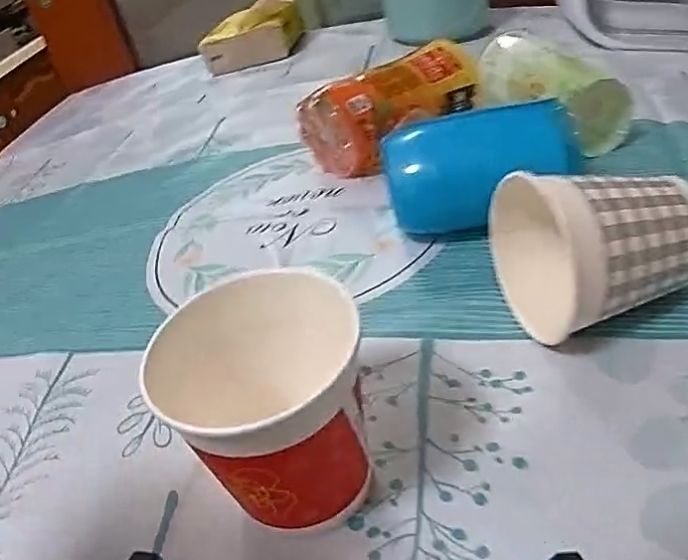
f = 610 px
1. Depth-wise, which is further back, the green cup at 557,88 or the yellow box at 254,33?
The yellow box, it's more distant.
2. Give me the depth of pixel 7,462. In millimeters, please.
Pixel 7,462 sits about 274 millimeters away.
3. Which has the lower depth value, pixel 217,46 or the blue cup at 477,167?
The blue cup at 477,167 sits closer.
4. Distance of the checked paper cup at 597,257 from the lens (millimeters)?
216 millimeters or so.
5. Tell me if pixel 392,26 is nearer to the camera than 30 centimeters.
no
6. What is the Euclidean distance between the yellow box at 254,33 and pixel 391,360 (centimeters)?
Somewhere around 53.0 centimeters.
